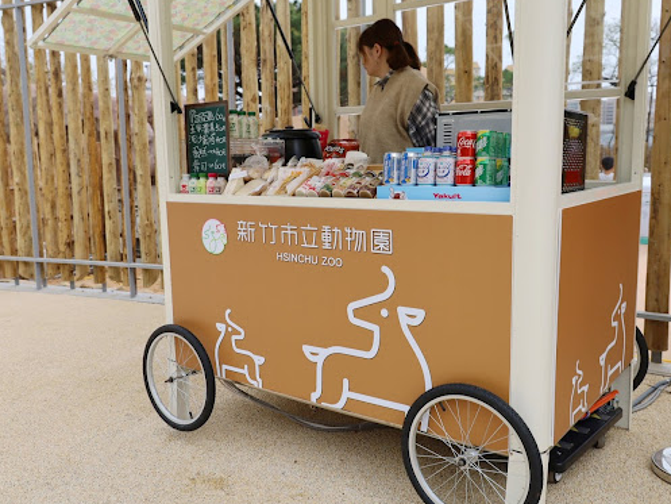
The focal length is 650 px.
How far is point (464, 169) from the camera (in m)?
2.15
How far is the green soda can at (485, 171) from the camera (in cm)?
211.1
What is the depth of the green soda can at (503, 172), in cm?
213.7
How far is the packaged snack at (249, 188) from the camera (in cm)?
274.0
